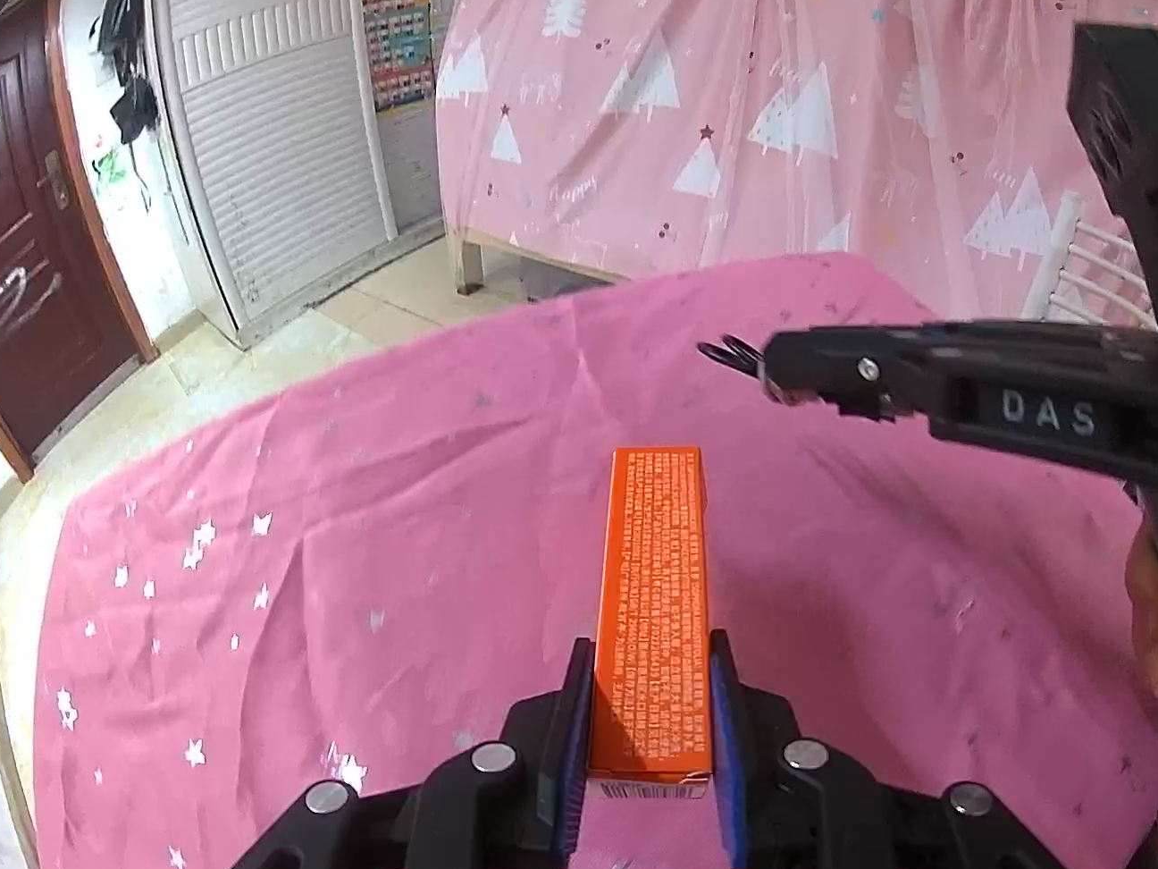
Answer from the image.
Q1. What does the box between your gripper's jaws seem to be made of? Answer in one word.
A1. Cardboard

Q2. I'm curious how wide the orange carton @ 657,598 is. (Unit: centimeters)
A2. approximately 2.3 cm

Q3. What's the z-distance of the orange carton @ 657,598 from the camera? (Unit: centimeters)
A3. approximately 11.8 cm

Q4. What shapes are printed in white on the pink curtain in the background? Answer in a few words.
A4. Triangular trees

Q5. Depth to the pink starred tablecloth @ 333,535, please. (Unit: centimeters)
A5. approximately 19.2 cm

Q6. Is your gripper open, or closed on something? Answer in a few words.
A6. Closed on an orange box

